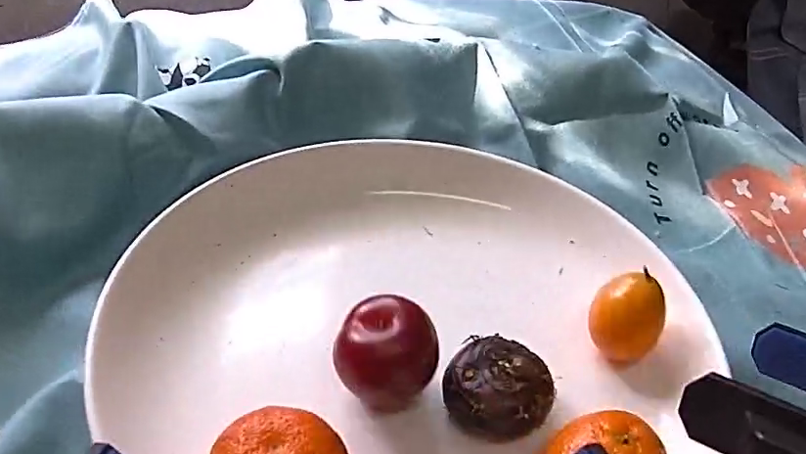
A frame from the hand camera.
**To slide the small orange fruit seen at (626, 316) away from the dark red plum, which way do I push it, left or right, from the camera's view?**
Right

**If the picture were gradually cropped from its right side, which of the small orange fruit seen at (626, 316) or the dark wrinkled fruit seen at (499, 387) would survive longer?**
The dark wrinkled fruit

